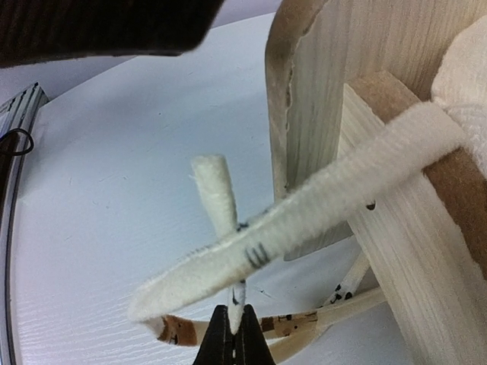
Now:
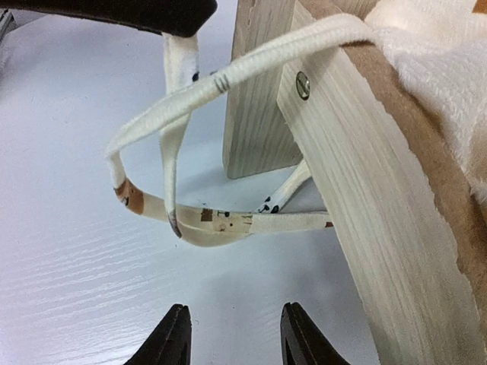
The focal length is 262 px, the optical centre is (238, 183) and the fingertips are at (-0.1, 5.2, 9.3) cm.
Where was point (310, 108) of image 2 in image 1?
[377, 222]
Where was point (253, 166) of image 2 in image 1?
[311, 245]
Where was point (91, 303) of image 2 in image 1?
out of view
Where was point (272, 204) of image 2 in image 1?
[344, 291]
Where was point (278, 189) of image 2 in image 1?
[348, 274]
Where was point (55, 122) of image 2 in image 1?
[95, 207]
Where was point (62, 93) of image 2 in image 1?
[100, 173]
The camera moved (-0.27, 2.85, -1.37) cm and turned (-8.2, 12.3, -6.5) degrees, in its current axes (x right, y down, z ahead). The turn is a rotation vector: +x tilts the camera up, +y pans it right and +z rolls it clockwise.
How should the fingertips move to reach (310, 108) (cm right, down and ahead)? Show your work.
Same point in image 1: (377, 222)
Lens distortion: too large to triangulate
Depth by eye: about 7.8 cm
Right of the camera: about 2.3 cm
Down from the camera: about -2.4 cm
From the fingertips = (right, down, depth) - fingertips = (2.3, -2.4, 7.8) - (-0.1, 5.2, 9.3) = (2.4, -7.6, -1.5) cm
Between the fingers? no
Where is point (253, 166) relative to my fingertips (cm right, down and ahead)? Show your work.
Same point in image 1: (311, 245)
Lens distortion: too large to triangulate
Depth by eye: about 16.1 cm
Right of the camera = (x - centre x) * depth / focal length = (253 - 238) * 16.1 / 262 = 0.9 cm
Down from the camera = (y - centre y) * depth / focal length = (166 - 183) * 16.1 / 262 = -1.0 cm
From the fingertips = (right, down, depth) - fingertips = (0.9, -1.0, 16.1) - (-0.1, 5.2, 9.3) = (1.0, -6.2, 6.8) cm
Between the fingers? no
